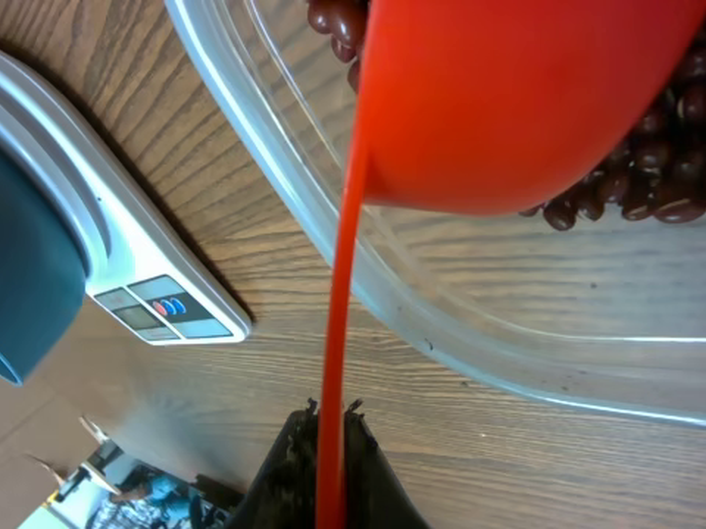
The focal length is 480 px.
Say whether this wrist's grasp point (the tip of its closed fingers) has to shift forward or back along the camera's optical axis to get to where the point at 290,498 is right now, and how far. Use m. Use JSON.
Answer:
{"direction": "back", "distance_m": 0.034}

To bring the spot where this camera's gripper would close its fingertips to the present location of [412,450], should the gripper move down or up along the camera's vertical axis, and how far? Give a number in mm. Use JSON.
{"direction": "down", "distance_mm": 81}

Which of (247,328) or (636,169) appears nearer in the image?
(636,169)

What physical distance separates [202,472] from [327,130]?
666 millimetres

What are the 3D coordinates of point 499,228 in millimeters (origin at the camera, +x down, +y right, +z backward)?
(-12, 48, -160)

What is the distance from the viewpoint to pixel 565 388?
7.58 inches

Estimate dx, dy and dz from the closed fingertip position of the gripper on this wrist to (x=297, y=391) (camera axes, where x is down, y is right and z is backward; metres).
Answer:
(0.053, -0.035, -0.233)

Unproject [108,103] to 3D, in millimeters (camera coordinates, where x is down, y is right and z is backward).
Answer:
(-79, -120, -227)

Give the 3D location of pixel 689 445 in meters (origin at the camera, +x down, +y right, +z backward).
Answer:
(0.067, 0.123, -0.178)

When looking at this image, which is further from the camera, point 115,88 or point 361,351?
point 361,351

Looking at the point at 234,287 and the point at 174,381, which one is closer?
the point at 234,287

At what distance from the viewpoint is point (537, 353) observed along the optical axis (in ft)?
0.615

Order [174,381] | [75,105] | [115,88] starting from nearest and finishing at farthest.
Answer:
1. [115,88]
2. [75,105]
3. [174,381]

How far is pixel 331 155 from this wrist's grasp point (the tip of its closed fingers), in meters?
0.111

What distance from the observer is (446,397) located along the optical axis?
0.240 metres

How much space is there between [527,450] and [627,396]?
70 millimetres

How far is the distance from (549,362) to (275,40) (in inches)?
6.09

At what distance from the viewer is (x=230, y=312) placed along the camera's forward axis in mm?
275

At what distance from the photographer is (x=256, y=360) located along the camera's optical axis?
0.331 m

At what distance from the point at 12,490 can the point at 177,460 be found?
423 millimetres

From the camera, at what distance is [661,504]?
0.680 feet

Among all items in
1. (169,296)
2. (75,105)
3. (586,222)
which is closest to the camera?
(586,222)

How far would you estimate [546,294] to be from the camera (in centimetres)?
16.7

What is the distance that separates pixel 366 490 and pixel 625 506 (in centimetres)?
21.6

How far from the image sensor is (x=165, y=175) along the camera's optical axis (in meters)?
0.241

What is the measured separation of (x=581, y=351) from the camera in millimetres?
176

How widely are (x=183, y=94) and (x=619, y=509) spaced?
27.1 cm
